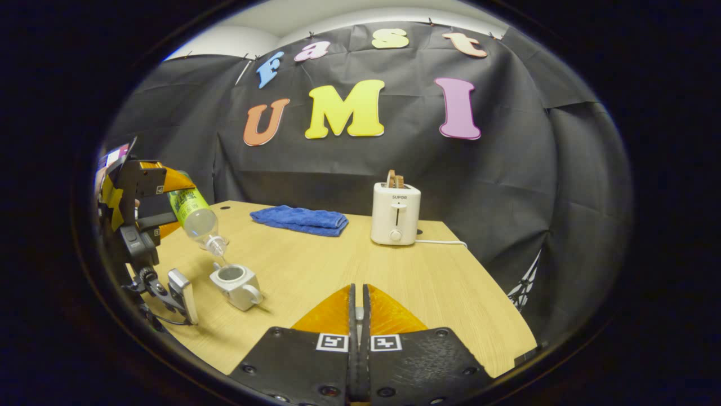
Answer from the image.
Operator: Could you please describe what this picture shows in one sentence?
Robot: A fisheye view shows a gripper at a wooden table with household items on it, while another gripper on the left tilts a bottle over a small white vessel in front of a black backdrop with colourful letters.
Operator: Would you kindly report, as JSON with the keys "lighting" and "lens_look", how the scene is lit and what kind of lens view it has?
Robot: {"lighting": "bright indoor light", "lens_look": "circular fisheye with dark corners"}
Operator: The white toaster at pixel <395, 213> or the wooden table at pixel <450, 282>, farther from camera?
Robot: The white toaster.
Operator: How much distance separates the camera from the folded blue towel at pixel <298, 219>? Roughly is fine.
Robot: 594 millimeters.
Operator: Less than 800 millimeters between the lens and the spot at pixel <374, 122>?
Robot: Yep.
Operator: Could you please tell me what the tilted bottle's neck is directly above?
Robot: A small white vessel
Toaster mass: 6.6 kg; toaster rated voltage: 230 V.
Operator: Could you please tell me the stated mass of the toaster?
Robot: 6.6 kg
